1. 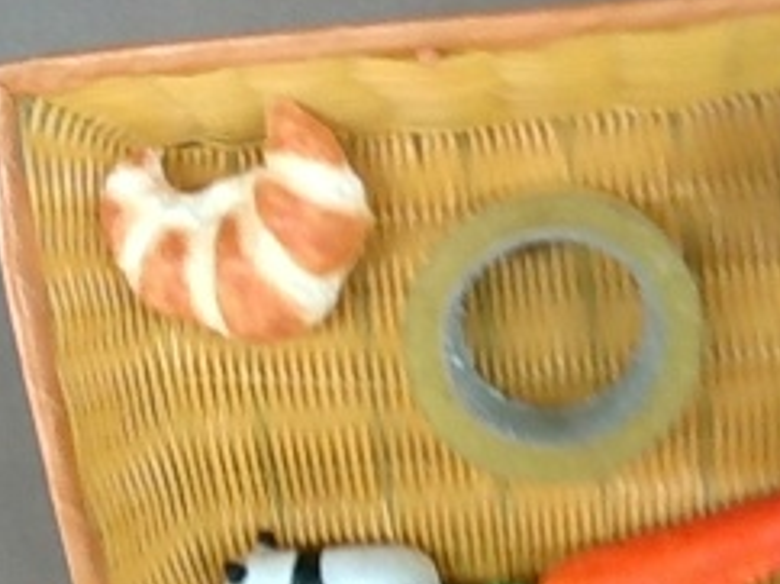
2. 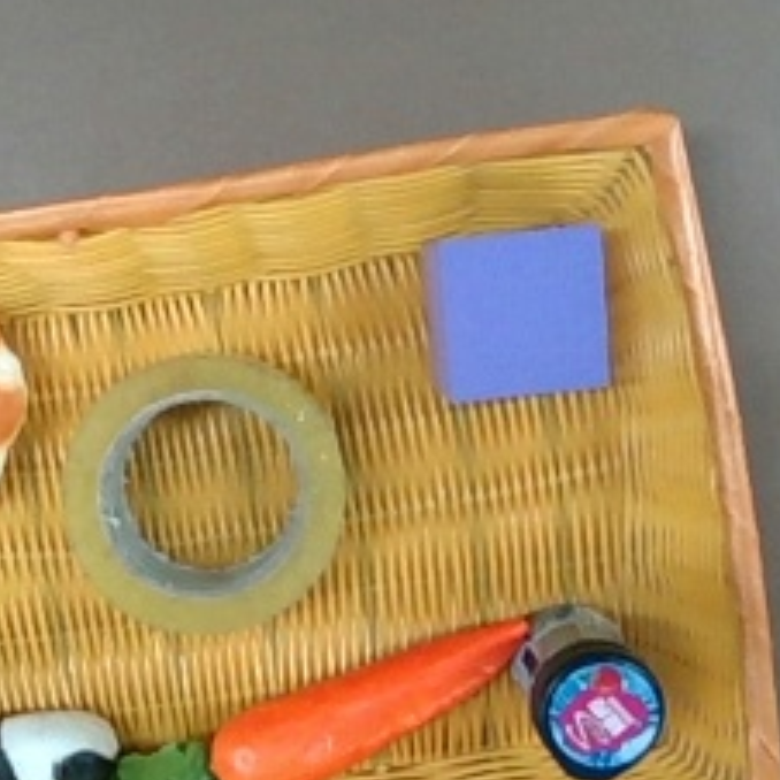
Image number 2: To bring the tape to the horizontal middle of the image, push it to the right.
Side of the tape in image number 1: right.
